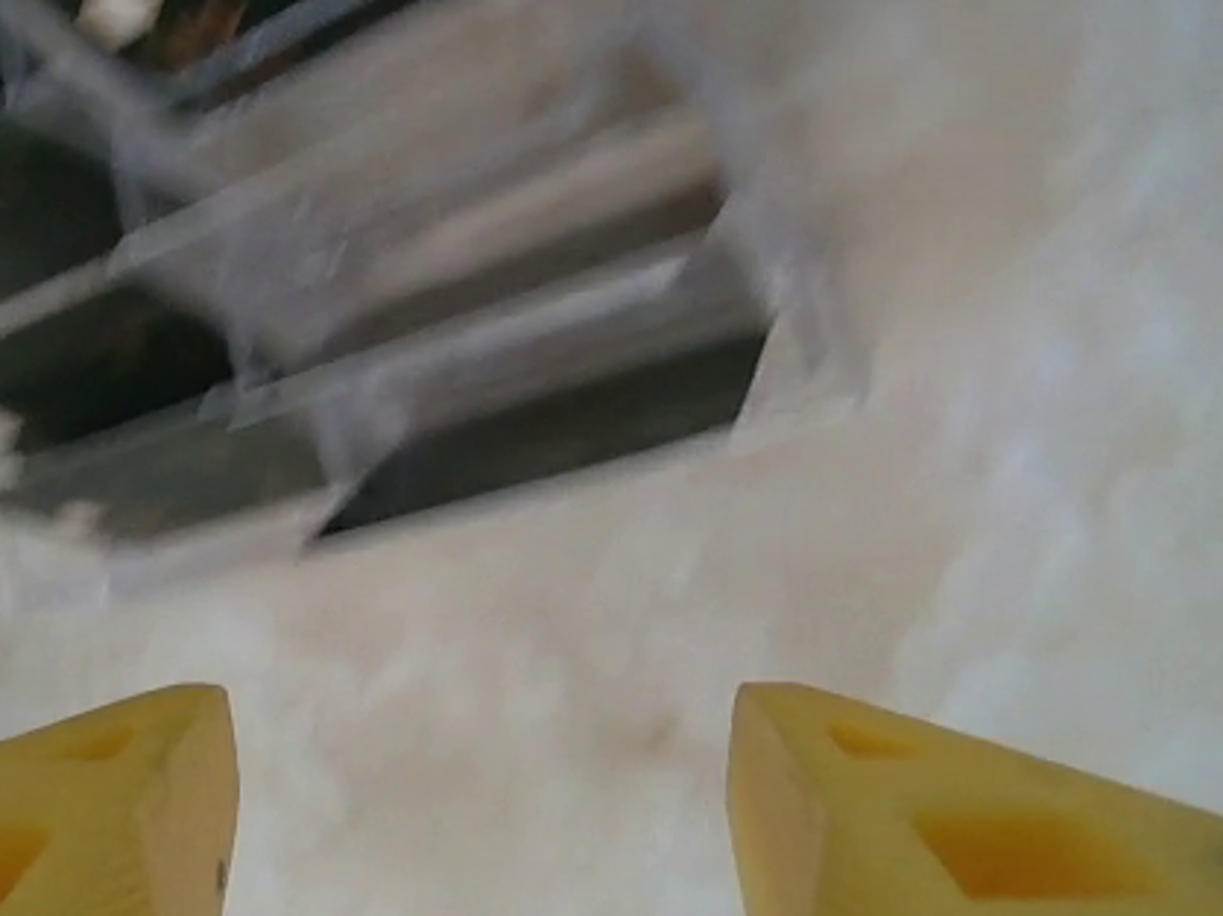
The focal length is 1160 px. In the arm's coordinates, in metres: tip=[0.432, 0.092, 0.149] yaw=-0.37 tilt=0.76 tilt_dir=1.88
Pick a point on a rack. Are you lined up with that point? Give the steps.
Rack: pixel (709, 220)
Where the gripper would land if it went straight down: (862, 573)
Offset right in the picture ≈ -0.026 m
Offset up in the picture ≈ 0.068 m
Picture right, in the arm's axes = (cos(yaw), sin(yaw)) = (cos(-0.37), sin(-0.37)) = (0.932, -0.362)
Picture up, in the arm's axes = (-sin(yaw), cos(yaw)) = (0.362, 0.932)
Move = offset right × picture right + offset up × picture up = -0.026 × (0.932, -0.362) + 0.068 × (0.362, 0.932) = (0.000, 0.073) m
Target = tip + move = (0.432, 0.092) + (0.000, 0.073) = (0.432, 0.165) m
Length of the move = √(0.000² + 0.073²) = 0.073 m
Lined up (within 0.02 m)? 0.073 ≥ 0.02, so no
